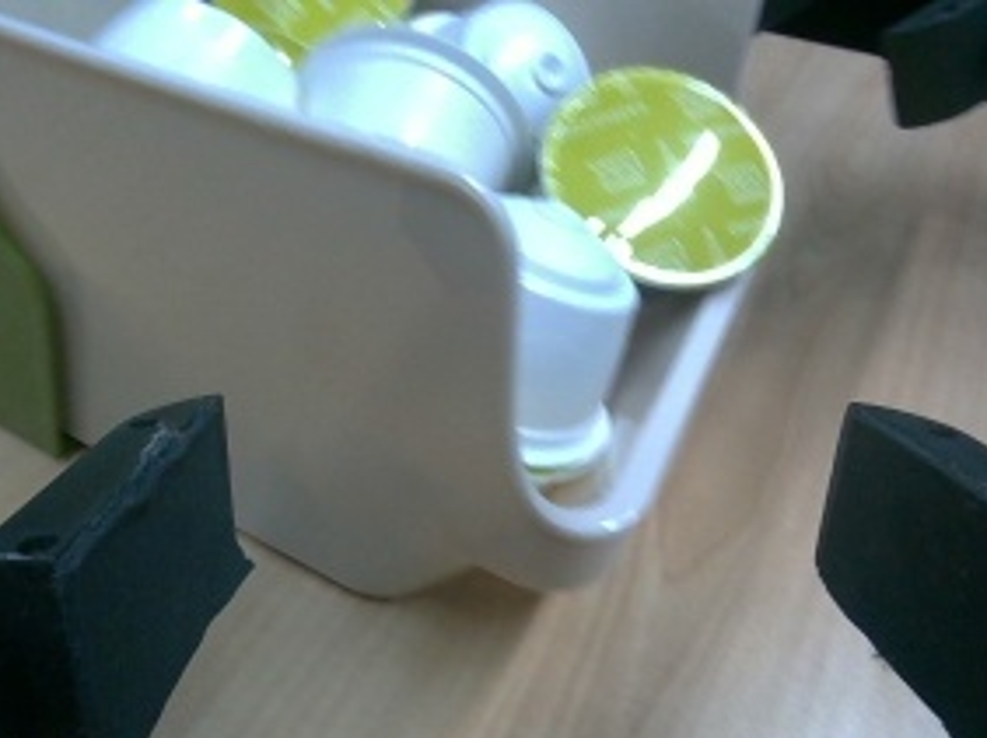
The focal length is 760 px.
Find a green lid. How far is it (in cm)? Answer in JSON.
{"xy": [656, 155], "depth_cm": 16.1}
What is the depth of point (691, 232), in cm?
15.6
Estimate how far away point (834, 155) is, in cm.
32.8
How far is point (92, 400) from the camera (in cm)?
17.1
